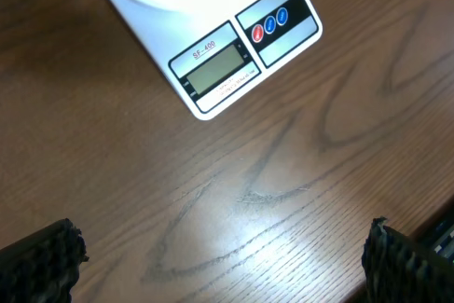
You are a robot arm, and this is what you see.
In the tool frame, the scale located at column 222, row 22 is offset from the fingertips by 3 mm left, 44 mm up and 209 mm forward.
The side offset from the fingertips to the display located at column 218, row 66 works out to 7 mm left.
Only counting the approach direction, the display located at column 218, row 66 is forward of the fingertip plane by 197 mm.
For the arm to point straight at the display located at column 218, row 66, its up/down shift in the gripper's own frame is 9 mm up.
